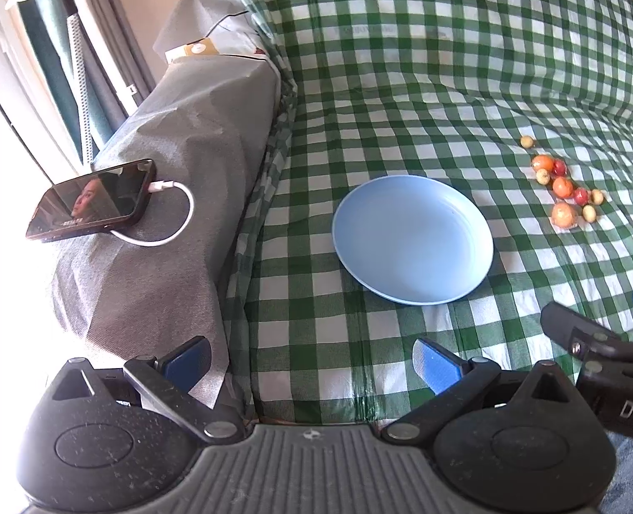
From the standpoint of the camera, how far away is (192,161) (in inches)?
12.03

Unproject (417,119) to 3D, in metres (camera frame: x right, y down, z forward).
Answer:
(0.193, -0.264, 0.529)

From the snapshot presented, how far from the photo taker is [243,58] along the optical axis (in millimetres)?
437

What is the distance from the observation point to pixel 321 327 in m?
0.323

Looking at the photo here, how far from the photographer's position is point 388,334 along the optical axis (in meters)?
0.312

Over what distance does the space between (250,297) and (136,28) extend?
3.159 ft

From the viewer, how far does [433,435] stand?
5.7cm

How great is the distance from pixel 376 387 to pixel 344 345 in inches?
2.19

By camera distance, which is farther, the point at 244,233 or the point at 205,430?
the point at 244,233

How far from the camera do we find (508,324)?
0.976ft

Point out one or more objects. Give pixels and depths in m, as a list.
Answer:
- phone (91,200): 0.236 m
- green-and-white checked cloth (406,90): 0.562 m
- grey covered armrest (169,203): 0.247 m
- empty light blue plate (413,238): 0.373 m

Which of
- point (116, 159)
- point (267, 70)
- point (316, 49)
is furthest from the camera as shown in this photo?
point (316, 49)

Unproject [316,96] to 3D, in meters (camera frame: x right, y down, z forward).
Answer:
(0.001, -0.341, 0.595)

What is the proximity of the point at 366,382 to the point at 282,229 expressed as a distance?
0.731 feet

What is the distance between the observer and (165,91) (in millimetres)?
368

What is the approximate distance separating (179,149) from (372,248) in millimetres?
250

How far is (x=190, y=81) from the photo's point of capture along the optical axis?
379 mm

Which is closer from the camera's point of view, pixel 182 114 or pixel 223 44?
pixel 182 114
